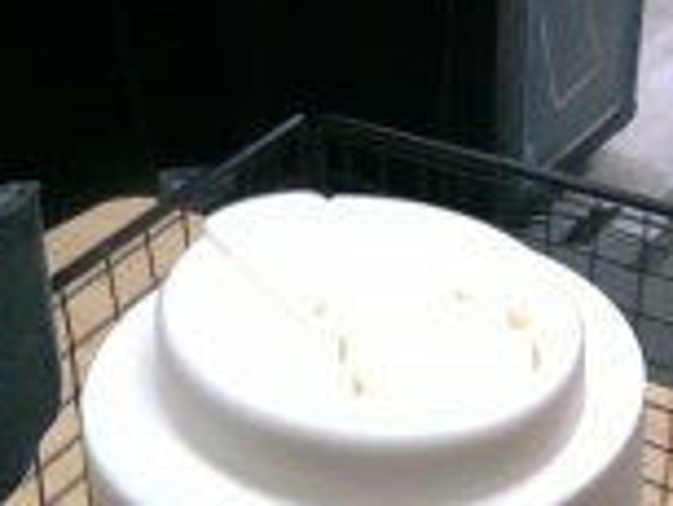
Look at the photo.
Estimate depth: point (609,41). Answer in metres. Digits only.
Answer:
1.84
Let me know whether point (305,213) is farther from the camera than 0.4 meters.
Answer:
no
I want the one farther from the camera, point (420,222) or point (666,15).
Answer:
point (666,15)
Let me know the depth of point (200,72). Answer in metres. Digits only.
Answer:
1.51
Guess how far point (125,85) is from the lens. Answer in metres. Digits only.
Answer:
1.43
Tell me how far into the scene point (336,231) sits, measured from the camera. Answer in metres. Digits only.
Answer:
0.16
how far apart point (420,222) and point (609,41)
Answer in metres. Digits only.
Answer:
1.81
